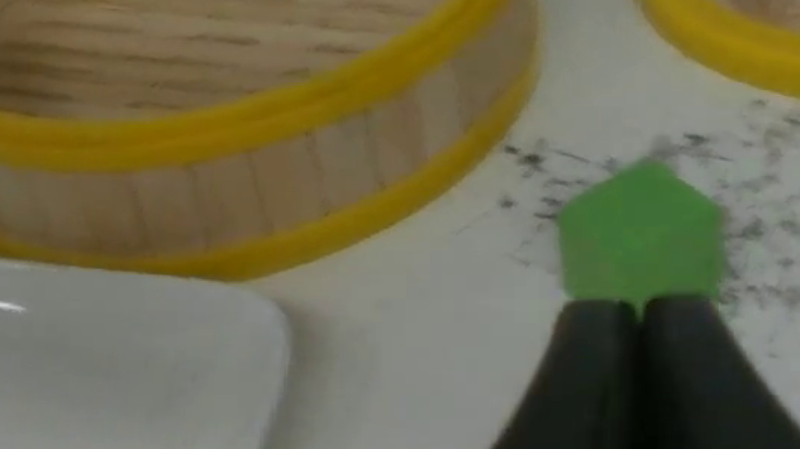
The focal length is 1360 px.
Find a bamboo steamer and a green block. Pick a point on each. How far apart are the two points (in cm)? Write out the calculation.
Bamboo steamer: pixel (212, 47), depth ≈ 49.8 cm
Green block: pixel (641, 230), depth ≈ 37.9 cm
Offset in the image plane ≈ 15.9 cm
Depth offset = 49.8 - 37.9 = 11.9 cm
Total distance = √(offset in the image plane² + depth offset²) = √(15.9² + 11.9²) = 19.9 cm
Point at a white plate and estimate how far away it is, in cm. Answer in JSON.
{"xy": [78, 385], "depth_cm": 39.5}
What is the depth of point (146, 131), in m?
0.401
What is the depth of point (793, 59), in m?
0.470
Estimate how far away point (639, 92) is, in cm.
49.1
